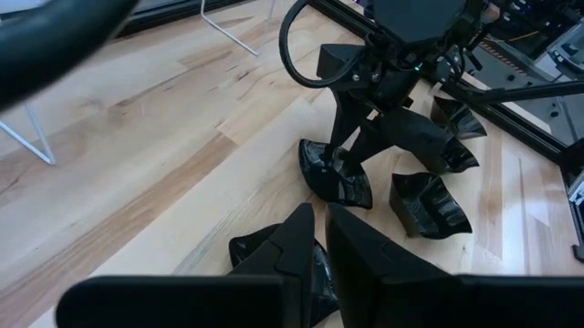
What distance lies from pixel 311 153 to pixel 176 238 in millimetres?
161

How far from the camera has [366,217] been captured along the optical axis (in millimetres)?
343

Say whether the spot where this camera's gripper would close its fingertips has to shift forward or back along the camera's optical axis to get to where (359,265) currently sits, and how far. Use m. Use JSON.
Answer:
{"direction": "back", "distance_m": 0.041}

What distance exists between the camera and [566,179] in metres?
0.57

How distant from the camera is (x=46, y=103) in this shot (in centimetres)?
29.6

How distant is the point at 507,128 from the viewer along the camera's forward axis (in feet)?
2.02

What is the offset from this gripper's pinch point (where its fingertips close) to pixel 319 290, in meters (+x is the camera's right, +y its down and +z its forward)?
(0.011, 0.082, 0.132)

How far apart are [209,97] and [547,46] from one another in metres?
3.74

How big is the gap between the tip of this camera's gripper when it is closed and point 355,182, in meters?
0.23

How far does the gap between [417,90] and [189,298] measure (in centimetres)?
63.3

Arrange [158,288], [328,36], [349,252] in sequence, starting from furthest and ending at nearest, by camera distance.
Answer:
[328,36] > [349,252] > [158,288]

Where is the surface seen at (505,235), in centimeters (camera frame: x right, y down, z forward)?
(29.5, 9.5, 40.8)

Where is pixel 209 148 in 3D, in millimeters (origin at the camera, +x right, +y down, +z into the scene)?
(-94, -21, 330)

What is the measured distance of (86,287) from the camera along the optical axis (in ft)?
0.12

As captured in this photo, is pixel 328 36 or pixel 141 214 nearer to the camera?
pixel 141 214

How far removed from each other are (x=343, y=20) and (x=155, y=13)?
1.317ft

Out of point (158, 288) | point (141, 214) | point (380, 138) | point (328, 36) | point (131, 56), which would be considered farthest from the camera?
point (328, 36)

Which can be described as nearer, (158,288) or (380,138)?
(158,288)

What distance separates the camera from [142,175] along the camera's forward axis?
28.4cm

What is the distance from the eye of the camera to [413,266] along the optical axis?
0.201 ft

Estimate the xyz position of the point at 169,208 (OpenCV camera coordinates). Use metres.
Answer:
(-0.115, 0.038, 0.273)

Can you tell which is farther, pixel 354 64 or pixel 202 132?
pixel 202 132

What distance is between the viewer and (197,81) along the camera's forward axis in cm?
39.0

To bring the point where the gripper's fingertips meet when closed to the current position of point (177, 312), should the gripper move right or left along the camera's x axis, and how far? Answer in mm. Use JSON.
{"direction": "left", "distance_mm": 24}

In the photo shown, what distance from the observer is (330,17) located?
0.66 metres

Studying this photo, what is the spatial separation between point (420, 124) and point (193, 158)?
23.0 cm

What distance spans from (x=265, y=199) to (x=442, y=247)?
0.22m
